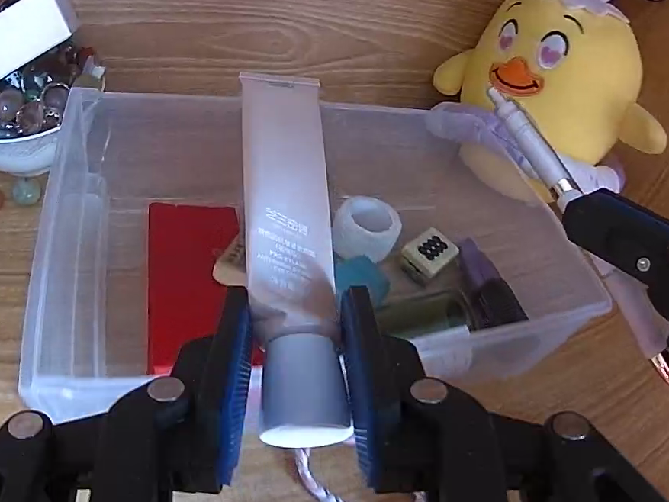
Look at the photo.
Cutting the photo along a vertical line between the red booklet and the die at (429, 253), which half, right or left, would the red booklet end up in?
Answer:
left
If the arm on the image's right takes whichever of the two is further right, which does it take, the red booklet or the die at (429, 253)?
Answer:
the die
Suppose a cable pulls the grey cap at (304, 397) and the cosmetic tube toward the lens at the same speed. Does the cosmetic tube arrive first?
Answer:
no
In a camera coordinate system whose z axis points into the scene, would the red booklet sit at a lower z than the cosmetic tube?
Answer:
no
